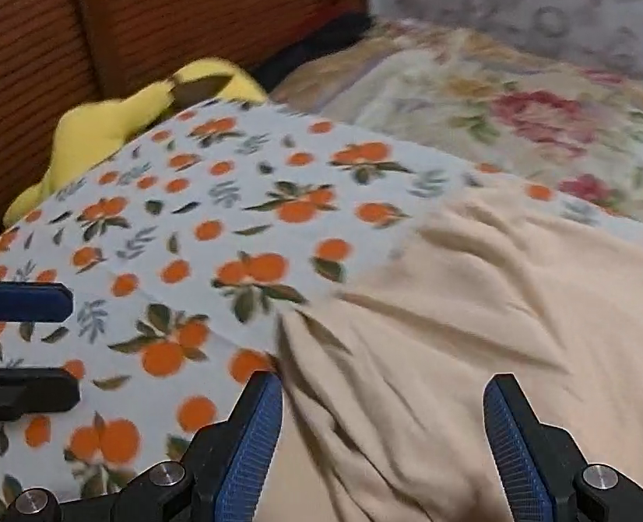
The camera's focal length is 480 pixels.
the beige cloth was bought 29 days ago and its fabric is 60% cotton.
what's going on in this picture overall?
black gripper fingers with blue pads are reaching in over a bed or similar surface covered in soft fabrics. there's a white cloth with a fruit print, a crumpled plain beige cloth on top of it, and a floral fabric further back. something yellow and plush-looking sits near a brown slatted wooden panel.
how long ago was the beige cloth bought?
29 days ago
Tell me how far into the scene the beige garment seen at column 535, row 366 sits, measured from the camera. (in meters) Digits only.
0.208
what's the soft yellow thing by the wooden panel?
it looks like a yellow plush toy, partly hidden behind the printed cloth.
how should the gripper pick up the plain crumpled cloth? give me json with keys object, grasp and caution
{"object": "beige cloth", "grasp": "pinch a raised fold between the fingers and lift slowly", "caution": "avoid catching the printed fabric underneath"}
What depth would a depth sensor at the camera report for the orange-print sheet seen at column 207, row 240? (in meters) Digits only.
0.313
